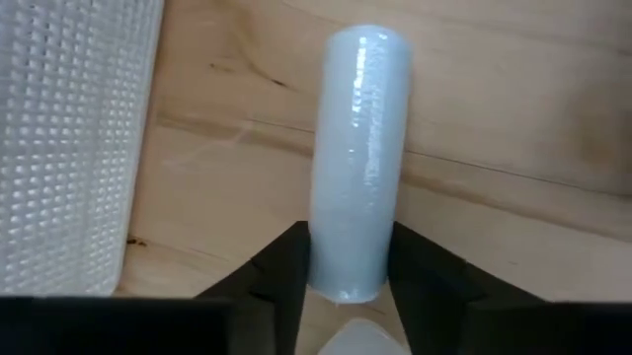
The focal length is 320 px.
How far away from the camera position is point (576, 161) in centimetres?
9.1

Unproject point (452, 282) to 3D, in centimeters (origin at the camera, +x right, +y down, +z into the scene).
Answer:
(2.8, 2.1, 6.5)

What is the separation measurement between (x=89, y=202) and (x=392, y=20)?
119mm

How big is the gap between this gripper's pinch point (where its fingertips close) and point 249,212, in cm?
3.8

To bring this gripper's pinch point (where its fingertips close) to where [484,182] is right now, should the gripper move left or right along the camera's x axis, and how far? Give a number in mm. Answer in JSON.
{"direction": "right", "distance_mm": 41}

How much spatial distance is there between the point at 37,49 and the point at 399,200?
110 mm

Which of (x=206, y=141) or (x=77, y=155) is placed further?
(x=206, y=141)

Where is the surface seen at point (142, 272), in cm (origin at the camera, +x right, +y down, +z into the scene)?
(-7.5, 4.0, 14.0)

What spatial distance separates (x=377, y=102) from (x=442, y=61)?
2.9cm

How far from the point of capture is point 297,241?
0.09m

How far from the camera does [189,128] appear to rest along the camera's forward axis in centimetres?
12.7

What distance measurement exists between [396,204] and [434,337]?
0.04 m

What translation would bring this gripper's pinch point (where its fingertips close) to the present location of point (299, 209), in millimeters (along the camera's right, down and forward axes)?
(-16, -8, 7)

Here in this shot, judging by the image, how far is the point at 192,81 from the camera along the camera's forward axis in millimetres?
124

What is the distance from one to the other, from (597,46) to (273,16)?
0.10 m

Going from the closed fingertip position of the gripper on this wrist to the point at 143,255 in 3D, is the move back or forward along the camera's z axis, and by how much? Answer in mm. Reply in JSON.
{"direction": "forward", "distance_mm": 29}

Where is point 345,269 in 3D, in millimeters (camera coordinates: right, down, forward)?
(8, 26, 92)

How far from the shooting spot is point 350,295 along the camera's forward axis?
0.304ft

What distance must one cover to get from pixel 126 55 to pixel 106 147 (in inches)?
1.28

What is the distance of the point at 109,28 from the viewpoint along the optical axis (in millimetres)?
101

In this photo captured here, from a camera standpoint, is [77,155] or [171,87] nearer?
[77,155]

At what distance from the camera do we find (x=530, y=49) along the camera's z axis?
9.2 centimetres

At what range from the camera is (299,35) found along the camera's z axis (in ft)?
0.36

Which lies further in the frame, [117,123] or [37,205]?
[117,123]

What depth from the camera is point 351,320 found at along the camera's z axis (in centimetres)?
11.4
